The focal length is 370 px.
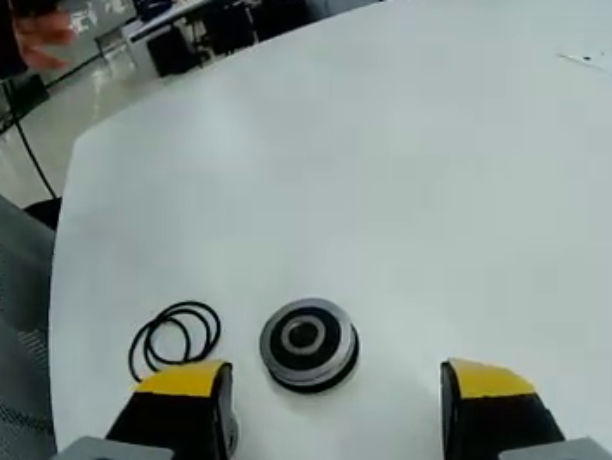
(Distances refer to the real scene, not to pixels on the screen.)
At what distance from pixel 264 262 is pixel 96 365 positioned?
125 mm

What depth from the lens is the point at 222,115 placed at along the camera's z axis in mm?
390

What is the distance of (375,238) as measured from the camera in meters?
0.204

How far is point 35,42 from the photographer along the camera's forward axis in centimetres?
20.1

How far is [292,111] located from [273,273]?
0.200 m

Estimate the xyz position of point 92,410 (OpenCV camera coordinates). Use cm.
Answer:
(-12.1, 10.5, 16.3)

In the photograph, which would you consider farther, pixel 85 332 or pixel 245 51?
pixel 245 51

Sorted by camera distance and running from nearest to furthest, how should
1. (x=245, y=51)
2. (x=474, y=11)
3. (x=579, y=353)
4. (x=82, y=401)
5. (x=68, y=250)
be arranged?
(x=579, y=353) → (x=82, y=401) → (x=68, y=250) → (x=474, y=11) → (x=245, y=51)

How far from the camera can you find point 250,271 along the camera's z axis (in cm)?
21.2

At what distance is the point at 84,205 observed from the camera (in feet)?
1.091

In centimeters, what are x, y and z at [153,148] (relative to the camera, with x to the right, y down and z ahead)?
(-17.2, -8.8, 38.0)

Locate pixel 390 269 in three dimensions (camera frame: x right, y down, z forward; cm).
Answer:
(4.4, 2.1, 18.6)

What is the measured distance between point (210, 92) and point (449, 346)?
0.438 meters

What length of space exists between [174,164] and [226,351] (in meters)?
0.219

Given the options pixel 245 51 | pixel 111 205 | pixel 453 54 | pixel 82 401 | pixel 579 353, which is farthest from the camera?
pixel 245 51

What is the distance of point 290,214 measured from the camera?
0.783 ft

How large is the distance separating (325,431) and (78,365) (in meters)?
0.159

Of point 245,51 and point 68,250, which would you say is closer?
point 68,250

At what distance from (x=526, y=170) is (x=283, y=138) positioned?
0.656 feet

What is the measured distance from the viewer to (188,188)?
296 mm

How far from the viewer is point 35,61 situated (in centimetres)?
21.7

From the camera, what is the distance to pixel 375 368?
151 millimetres

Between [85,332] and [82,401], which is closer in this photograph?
[82,401]
